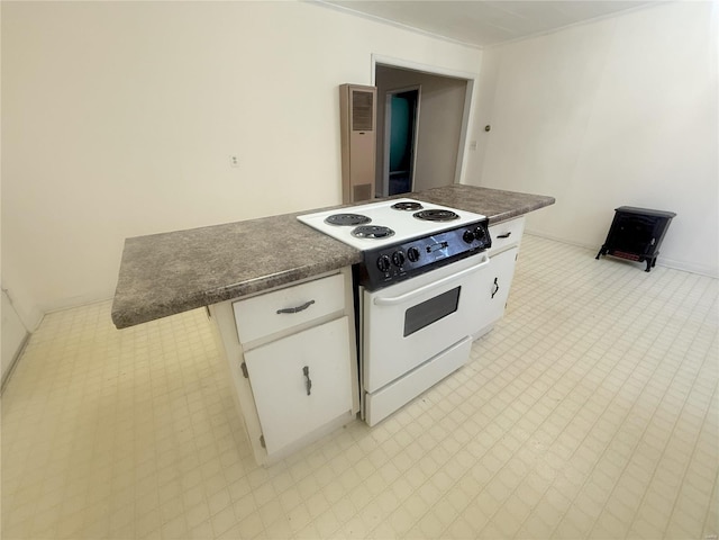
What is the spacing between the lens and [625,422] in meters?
1.39

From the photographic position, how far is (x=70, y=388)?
161 cm

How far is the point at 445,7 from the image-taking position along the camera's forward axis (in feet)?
8.61

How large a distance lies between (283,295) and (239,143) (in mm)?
2178

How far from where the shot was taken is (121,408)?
149cm

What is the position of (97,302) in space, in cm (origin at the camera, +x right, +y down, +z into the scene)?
(-221, 27, 245)

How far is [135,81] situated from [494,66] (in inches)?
158

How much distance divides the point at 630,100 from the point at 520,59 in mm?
1324

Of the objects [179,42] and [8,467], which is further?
[179,42]

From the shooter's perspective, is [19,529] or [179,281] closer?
[179,281]

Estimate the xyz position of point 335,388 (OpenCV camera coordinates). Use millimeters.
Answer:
(-102, 498, 1219)

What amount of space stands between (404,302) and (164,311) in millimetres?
776

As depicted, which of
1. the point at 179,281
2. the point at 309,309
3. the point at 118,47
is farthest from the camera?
the point at 118,47

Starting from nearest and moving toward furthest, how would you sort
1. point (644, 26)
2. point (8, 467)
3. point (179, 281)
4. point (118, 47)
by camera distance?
point (179, 281) < point (8, 467) < point (118, 47) < point (644, 26)

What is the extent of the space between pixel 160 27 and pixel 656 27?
13.5ft

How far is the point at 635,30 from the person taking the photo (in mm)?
2695

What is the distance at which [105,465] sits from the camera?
4.06 ft

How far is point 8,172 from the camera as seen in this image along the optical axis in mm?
1907

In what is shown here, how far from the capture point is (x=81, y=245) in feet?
7.38

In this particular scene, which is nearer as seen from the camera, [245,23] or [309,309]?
[309,309]

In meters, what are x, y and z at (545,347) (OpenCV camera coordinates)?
(1.22, 0.50, 1.90)

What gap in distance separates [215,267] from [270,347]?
0.31m

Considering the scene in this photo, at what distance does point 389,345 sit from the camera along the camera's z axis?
120 cm
